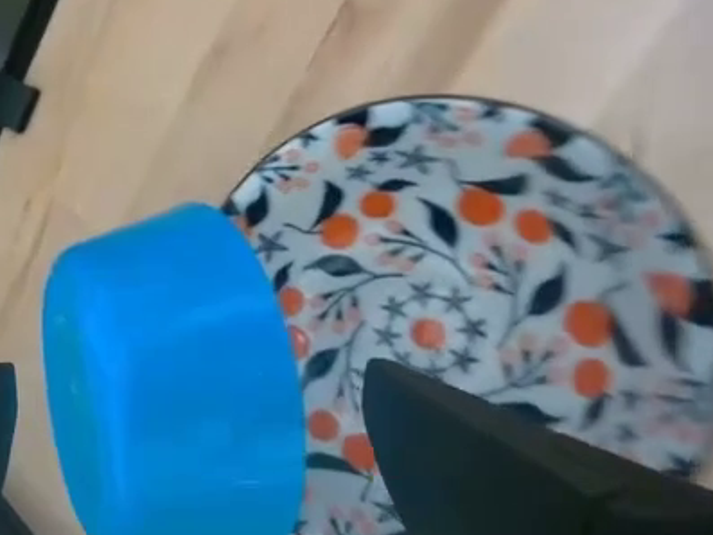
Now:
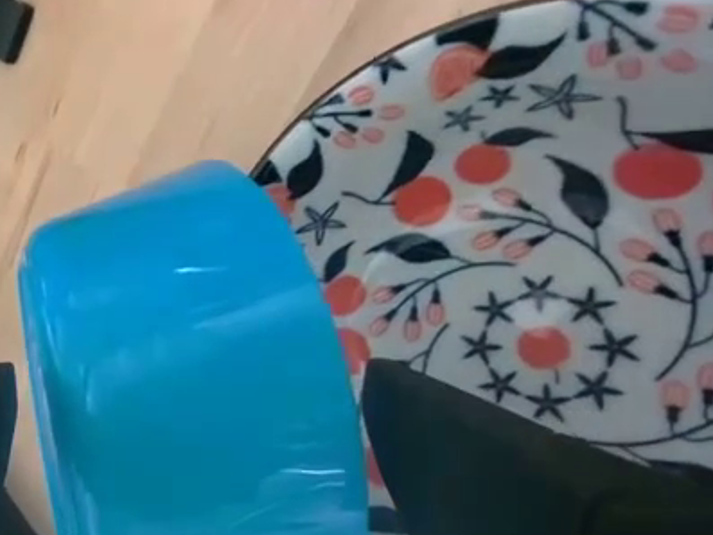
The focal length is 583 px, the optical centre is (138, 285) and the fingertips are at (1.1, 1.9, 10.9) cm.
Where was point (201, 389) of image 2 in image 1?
[190, 354]
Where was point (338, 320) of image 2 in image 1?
[286, 319]
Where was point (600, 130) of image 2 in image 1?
[443, 180]
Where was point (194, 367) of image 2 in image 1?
[185, 340]
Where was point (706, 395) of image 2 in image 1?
[525, 355]
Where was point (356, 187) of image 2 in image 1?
[293, 220]
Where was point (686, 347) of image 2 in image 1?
[513, 324]
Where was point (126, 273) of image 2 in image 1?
[138, 276]
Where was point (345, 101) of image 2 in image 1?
[281, 159]
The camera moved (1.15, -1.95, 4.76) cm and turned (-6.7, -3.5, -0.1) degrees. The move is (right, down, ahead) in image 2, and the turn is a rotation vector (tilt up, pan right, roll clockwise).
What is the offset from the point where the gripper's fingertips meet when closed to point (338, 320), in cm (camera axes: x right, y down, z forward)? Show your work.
Match in image 1: (286, 319)
Lens distortion: small
Without the rotation = (286, 319) rotated by (6.7, 3.5, 0.1) degrees = (325, 251)
Parallax in y = 251 - 320 = -69 px
Pixels from centre = 251 - 285 = -34 px
Depth = (focal length * move down - pixels from centre * move ahead) / parallax = (583 * (-1.95) - (-34) * 4.76) / (-69) = (-1136.85 - (-161.84)) / (-69) = -975.01 / (-69) = 14.1 cm
Right of the camera = (x - centre x) * depth / focal length = (338 - 138) * 14.1 / 583 = 4.8 cm
Down from the camera = (y - centre y) * depth / focal length = (320 - 285) * 14.1 / 583 = 0.8 cm
Offset = (right, down, depth) - fingertips = (4.8, 0.8, 14.1) - (1.1, 1.9, 10.9) = (3.7, -1.1, 3.2) cm
Between the fingers? no
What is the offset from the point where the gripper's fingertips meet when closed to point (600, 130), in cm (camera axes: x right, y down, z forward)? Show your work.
Match in image 1: (443, 180)
Lens distortion: small
Without the rotation = (443, 180) rotated by (6.7, 3.5, 0.1) degrees = (500, 103)
Parallax in x = 500 - 600 = -100 px
Pixels from centre = 500 - 138 = 362 px
Depth = (focal length * move right - pixels from centre * move ahead) / parallax = (583 * 1.15 - 362 * 4.76) / (-100) = (670.45 - 1723.12) / (-100) = -1052.67 / (-100) = 10.5 cm
Right of the camera ~ 8.5 cm
Down from the camera ~ -2.8 cm
Offset = (right, down, depth) - fingertips = (8.5, -2.8, 10.5) - (1.1, 1.9, 10.9) = (7.4, -4.7, -0.4) cm
Between the fingers? no
